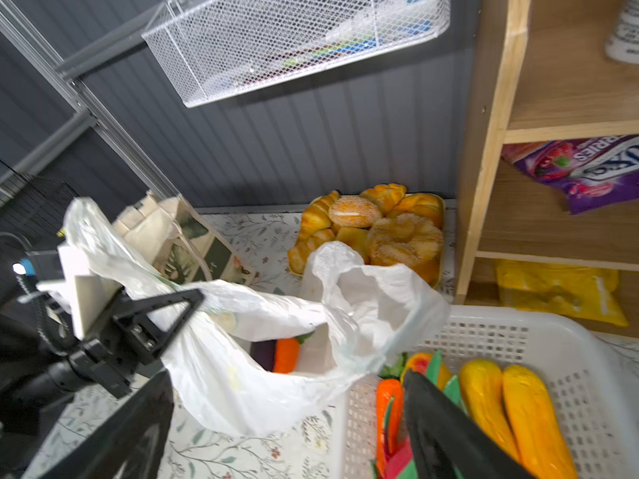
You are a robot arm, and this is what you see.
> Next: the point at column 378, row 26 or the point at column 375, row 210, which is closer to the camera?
point at column 378, row 26
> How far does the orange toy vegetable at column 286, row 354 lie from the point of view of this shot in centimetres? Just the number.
41
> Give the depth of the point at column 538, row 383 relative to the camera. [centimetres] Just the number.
35
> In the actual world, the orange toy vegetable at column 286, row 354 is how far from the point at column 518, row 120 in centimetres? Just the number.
38
